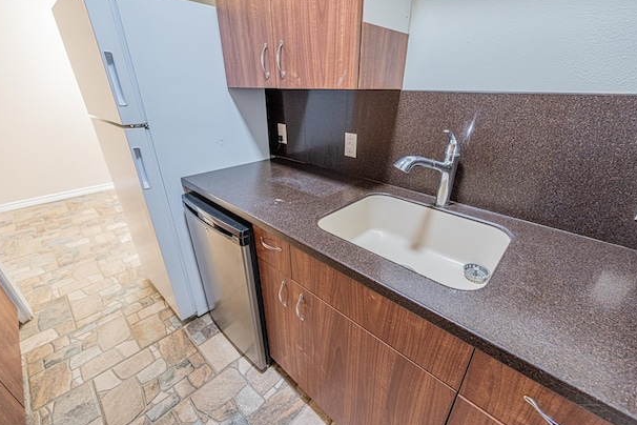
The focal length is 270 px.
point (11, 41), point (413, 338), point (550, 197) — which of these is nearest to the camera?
point (413, 338)

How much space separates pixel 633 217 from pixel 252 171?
1.48 meters

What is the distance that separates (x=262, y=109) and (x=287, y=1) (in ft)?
2.38

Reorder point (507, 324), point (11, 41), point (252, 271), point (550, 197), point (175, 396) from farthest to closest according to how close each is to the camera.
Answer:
point (11, 41) → point (175, 396) → point (252, 271) → point (550, 197) → point (507, 324)

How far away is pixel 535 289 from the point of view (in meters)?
0.62

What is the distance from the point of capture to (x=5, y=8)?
2.75 m

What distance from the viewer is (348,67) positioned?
857 millimetres

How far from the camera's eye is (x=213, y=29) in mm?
1291

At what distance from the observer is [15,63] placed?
114 inches

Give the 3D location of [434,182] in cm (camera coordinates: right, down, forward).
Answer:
(49, -13, 113)

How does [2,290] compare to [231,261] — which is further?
[2,290]

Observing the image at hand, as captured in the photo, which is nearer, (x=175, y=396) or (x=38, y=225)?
(x=175, y=396)

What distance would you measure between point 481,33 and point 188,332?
2.04m

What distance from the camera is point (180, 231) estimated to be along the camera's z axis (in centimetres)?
147

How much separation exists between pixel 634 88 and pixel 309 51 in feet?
3.04

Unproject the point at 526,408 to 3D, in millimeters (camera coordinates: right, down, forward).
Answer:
(395, 373, 495)

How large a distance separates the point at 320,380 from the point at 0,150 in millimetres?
4209

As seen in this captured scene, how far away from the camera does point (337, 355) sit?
907 mm

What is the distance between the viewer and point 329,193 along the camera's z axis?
3.92ft

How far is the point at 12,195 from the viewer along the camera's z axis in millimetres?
3215

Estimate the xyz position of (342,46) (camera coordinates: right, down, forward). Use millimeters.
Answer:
(74, -519, 849)

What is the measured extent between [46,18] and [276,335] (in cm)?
418

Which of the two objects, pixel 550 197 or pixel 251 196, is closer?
pixel 550 197
